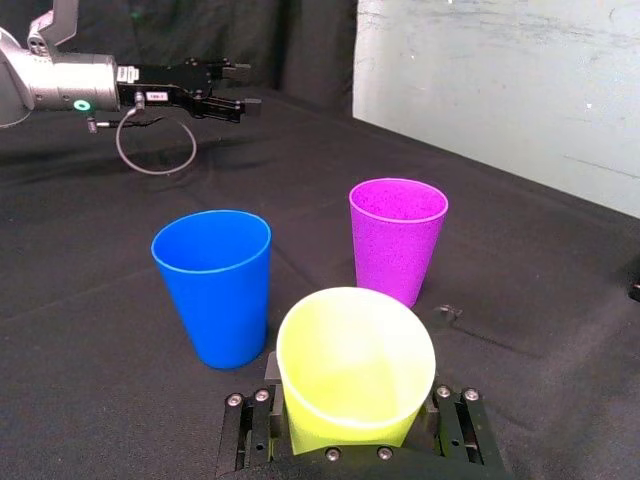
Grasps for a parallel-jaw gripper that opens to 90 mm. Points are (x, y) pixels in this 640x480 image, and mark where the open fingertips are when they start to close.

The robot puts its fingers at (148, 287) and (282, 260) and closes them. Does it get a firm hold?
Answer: Yes

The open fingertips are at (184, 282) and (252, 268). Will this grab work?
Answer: No

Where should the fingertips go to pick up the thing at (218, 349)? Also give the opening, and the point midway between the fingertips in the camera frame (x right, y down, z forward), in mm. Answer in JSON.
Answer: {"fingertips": [[142, 295], [291, 268]], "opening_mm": 85, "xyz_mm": [-60, 20, 228]}

